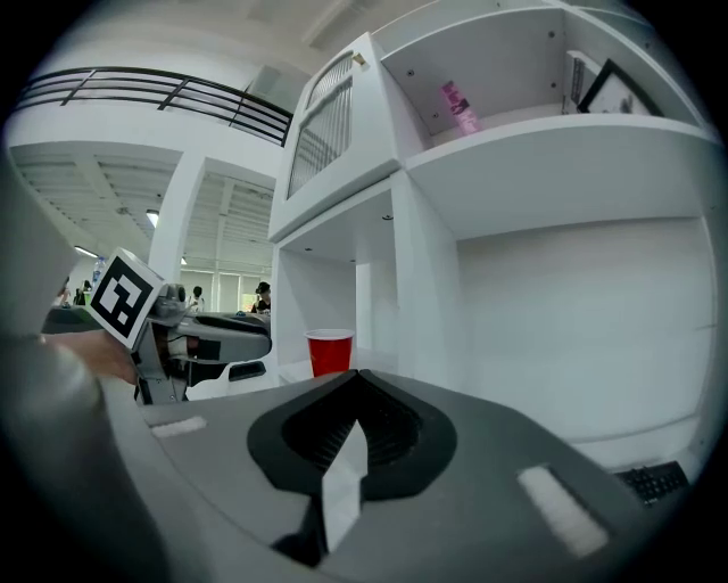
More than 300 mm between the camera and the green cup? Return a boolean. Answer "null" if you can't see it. null
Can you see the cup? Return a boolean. True
